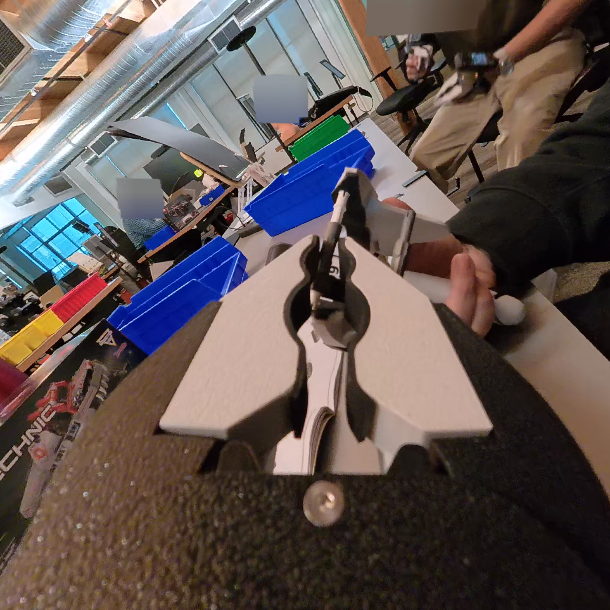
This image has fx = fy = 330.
Between the spot at (256, 249) and the spot at (544, 311), the one that comes first in depth is the spot at (544, 311).
The straight-line distance between the spot at (494, 420) and the spot at (159, 236) is 3.567 m.
Relative to the camera, the spot at (287, 208) sits at a depth of 0.776 m.
In camera coordinates, the spot at (494, 420) has a depth of 0.066 m.
From where the picture was taken, the spot at (159, 236) is about 3.256 m away.
Between the spot at (516, 106) and the spot at (256, 249), the distance is 0.929 m.
The distance from the spot at (141, 396) to the spot at (544, 311) is 0.256 m.
The spot at (141, 396) sits 0.075 m from the camera.
